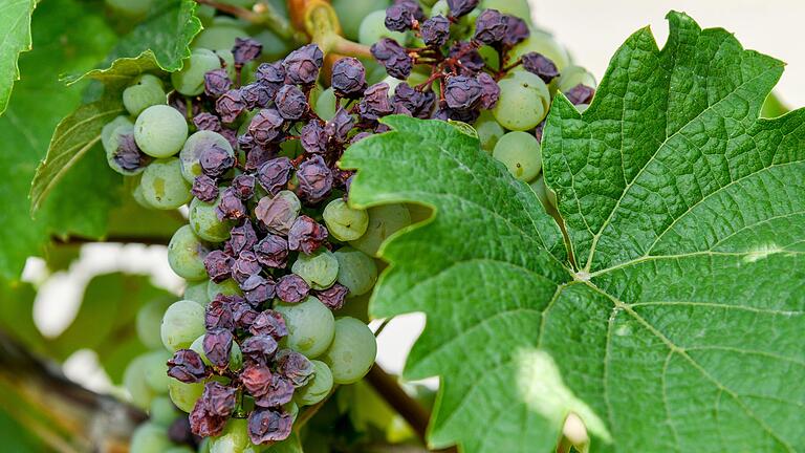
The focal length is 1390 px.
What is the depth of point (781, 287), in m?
0.313
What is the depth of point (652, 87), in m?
0.332
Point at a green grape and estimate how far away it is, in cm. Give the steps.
Pixel: (350, 350)
Edge pixels: (344, 383), (356, 320)
Span in pixels = √((356 - 344)² + (383 - 320)²) = 64 px
Actual span ≈ 1.5 cm
Depth = focal length × actual span / span in pixels = 1390 × 1.5 / 64 = 32.6 cm
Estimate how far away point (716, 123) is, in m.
0.334
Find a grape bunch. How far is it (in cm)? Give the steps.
Pixel: (254, 236)
Edge pixels: (247, 41), (263, 444)
Span in pixels = √((263 - 247)² + (444 - 41)²) = 403 px
Actual span ≈ 9.2 cm
Depth = focal length × actual span / span in pixels = 1390 × 9.2 / 403 = 31.7 cm
